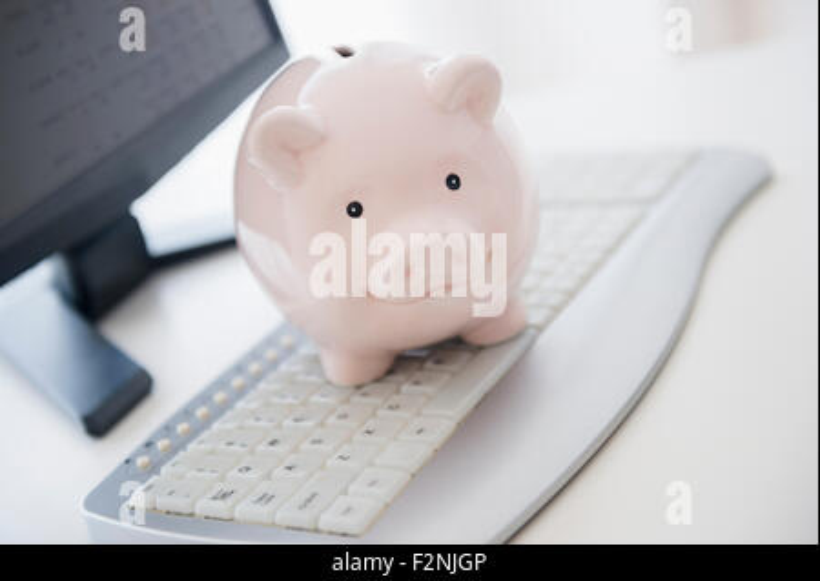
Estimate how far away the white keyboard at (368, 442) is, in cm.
46.5
